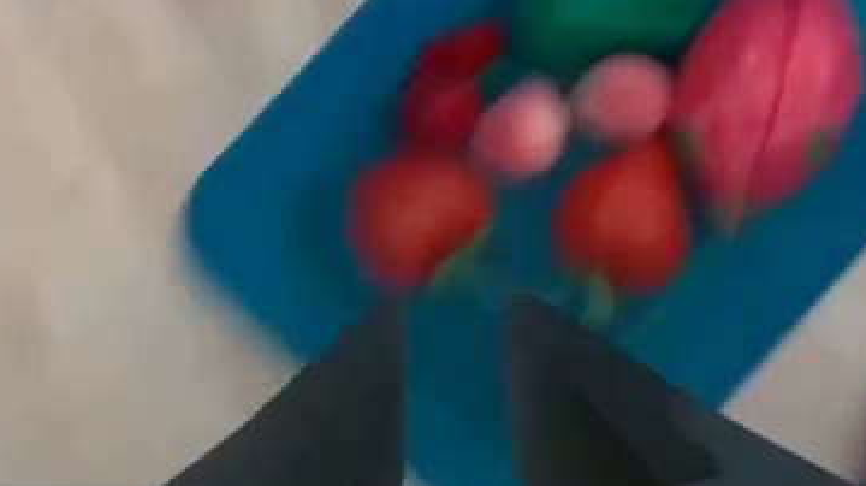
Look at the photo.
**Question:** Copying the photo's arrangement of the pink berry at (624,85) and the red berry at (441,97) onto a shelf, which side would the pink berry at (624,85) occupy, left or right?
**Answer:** right

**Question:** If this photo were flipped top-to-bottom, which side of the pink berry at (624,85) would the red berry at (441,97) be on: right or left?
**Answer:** left

